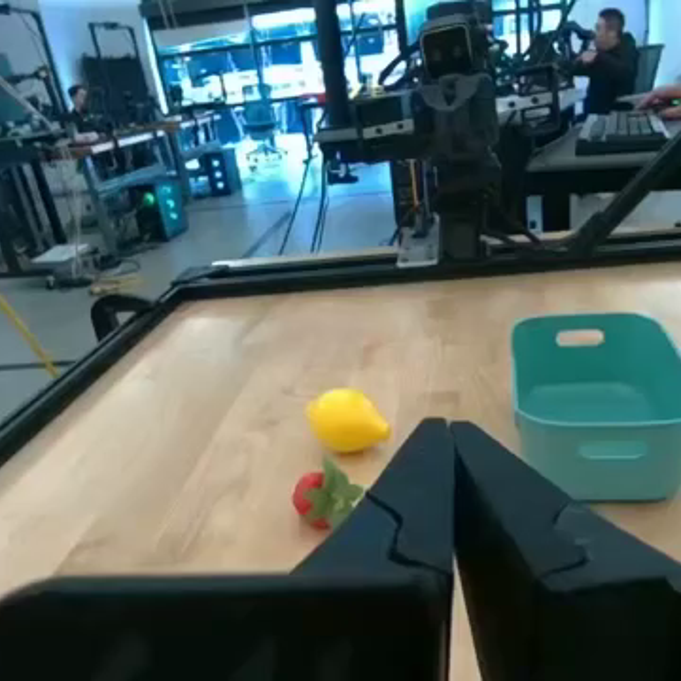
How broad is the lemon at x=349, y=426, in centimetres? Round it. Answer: Approx. 4 cm
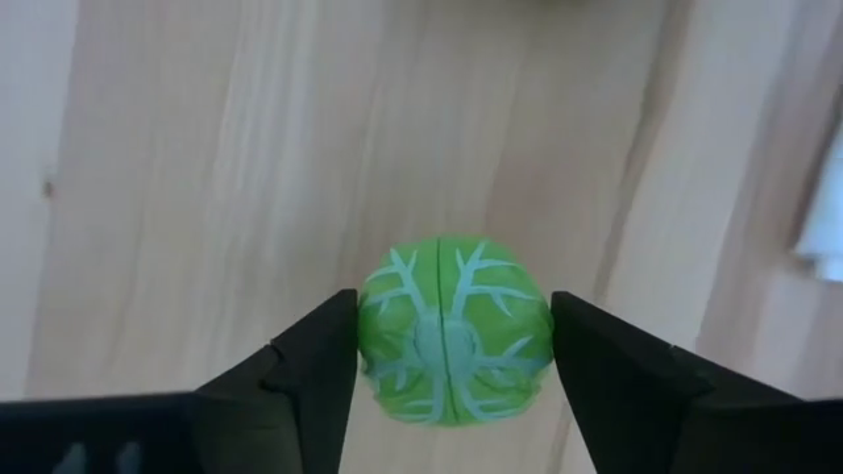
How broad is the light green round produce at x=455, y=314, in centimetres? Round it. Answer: Approx. 4 cm
